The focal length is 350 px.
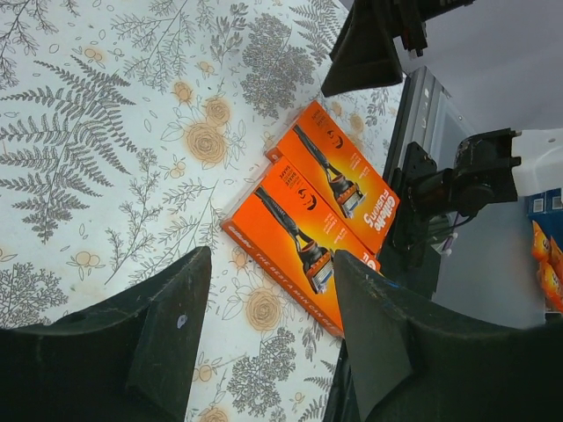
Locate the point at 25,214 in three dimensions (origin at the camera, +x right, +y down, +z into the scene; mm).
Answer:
(-177, 1, 242)

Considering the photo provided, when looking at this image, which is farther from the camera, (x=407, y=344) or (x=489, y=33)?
(x=489, y=33)

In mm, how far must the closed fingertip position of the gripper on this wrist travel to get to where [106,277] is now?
173

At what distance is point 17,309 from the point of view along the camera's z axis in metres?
0.227

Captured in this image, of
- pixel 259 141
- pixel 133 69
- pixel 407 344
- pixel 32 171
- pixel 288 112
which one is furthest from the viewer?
pixel 288 112

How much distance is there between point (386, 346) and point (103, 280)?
240mm

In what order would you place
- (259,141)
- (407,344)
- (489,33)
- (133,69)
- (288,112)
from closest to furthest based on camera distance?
1. (407,344)
2. (133,69)
3. (259,141)
4. (288,112)
5. (489,33)

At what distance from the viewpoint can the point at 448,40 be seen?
1.950 feet

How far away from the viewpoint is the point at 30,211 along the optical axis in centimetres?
24.5

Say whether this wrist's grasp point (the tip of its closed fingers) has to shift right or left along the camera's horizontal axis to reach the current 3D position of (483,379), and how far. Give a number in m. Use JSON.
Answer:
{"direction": "right", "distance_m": 0.031}

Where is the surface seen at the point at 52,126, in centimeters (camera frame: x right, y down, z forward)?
(-17.3, -6.9, 26.6)

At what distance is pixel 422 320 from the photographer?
73 millimetres

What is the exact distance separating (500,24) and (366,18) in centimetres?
42.7

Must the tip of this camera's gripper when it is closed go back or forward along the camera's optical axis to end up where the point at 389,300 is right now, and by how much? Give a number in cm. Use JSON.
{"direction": "back", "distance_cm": 6.1}

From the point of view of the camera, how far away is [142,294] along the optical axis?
0.302 feet

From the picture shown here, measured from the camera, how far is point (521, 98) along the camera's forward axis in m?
0.637

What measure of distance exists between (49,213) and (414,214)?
445 millimetres

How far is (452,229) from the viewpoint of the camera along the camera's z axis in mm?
562

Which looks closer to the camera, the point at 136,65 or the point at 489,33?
the point at 136,65

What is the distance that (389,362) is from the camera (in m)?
0.079

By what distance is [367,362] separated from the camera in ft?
0.318

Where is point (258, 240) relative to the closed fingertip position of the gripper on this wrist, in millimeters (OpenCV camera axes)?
(-14, 6, 171)

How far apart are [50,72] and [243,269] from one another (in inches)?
9.13

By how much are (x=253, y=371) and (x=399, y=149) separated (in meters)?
0.398

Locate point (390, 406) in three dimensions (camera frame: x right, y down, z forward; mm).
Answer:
(26, 44, 78)

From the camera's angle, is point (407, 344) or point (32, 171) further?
point (32, 171)

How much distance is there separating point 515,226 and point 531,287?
0.414 ft
